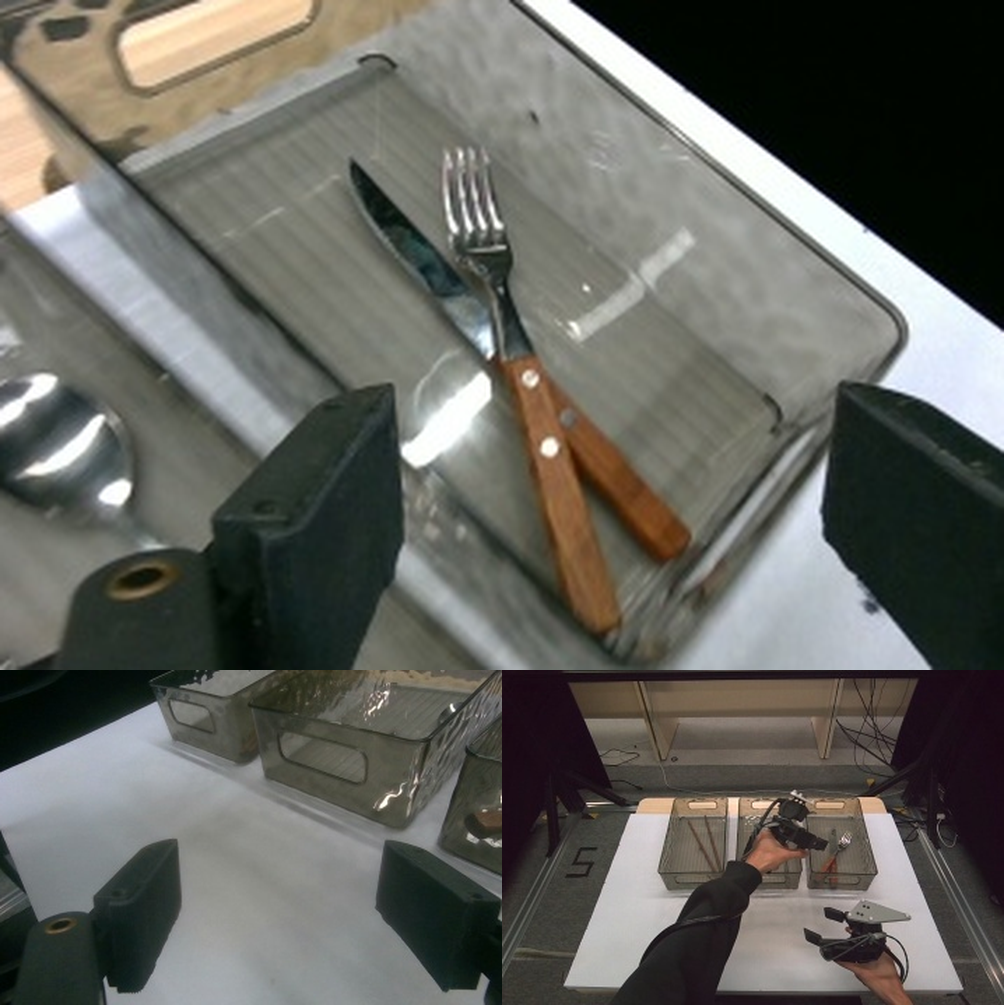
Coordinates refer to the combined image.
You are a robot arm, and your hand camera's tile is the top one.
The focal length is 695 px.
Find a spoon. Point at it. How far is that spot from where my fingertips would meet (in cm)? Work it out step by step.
Where the fingertips would meet: at (619, 426), depth ≈ 11.4 cm
Spoon: at (43, 441), depth ≈ 20.8 cm
Ahead = object depth − fingertip depth = 20.8 − 11.4 = 9.4 cm
Right of the fingertips ≈ -16.7 cm
Down from the fingertips ≈ 1.1 cm
Total distance = √(ahead² + right² + down²) = √(9.4² + (-16.7)² + 1.1²) = 19.2 cm
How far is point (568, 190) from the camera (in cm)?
30.7
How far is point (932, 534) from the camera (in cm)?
7.9
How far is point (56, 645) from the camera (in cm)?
19.6
